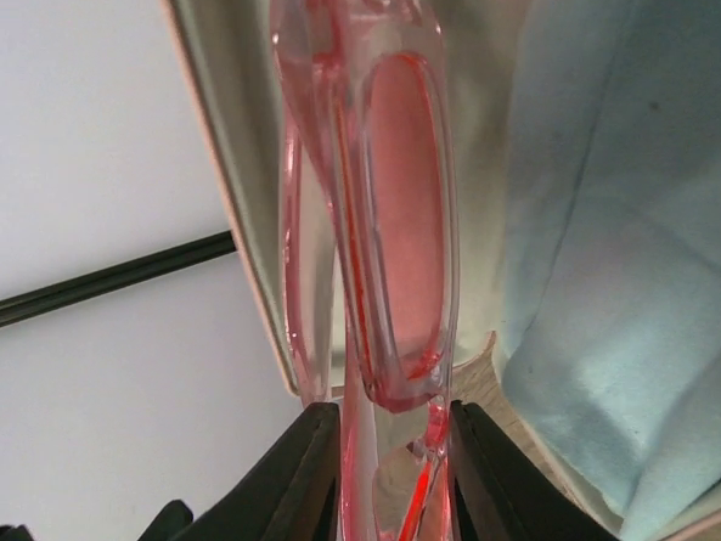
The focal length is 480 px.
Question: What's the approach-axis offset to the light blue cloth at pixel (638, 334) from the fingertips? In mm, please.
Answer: Around 21 mm forward.

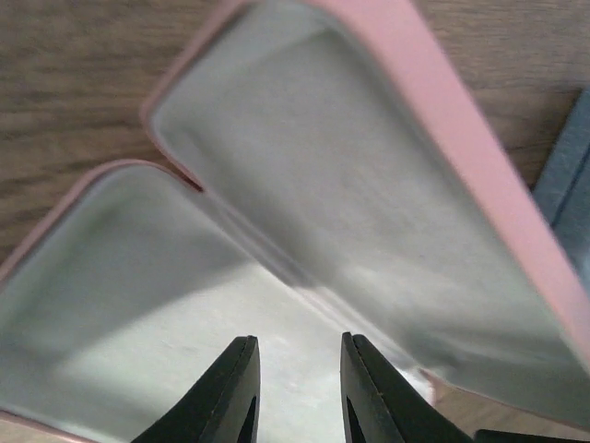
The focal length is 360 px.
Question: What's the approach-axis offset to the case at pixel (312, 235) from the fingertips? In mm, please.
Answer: Around 39 mm forward.

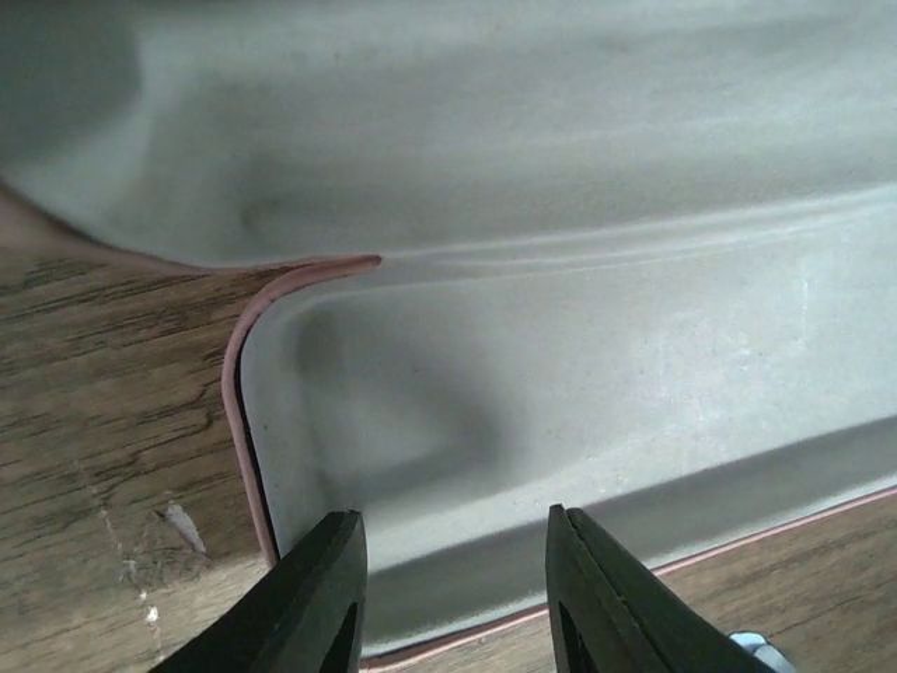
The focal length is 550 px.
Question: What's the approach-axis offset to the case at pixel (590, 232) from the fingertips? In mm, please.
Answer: Around 25 mm forward.

